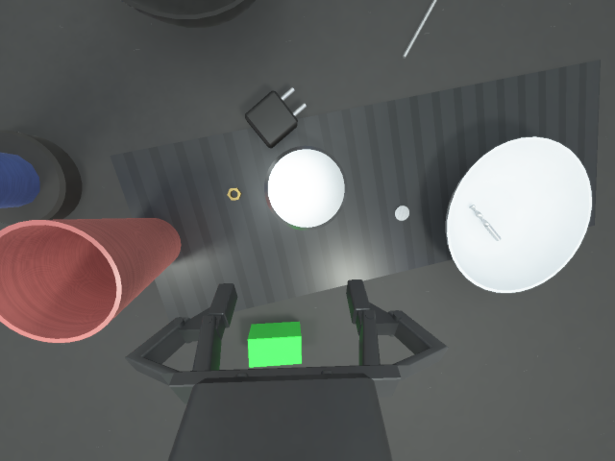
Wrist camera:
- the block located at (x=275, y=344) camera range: 260 mm
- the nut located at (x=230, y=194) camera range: 249 mm
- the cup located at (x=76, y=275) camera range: 194 mm
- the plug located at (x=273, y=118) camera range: 228 mm
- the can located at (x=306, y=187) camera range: 227 mm
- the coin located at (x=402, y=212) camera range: 276 mm
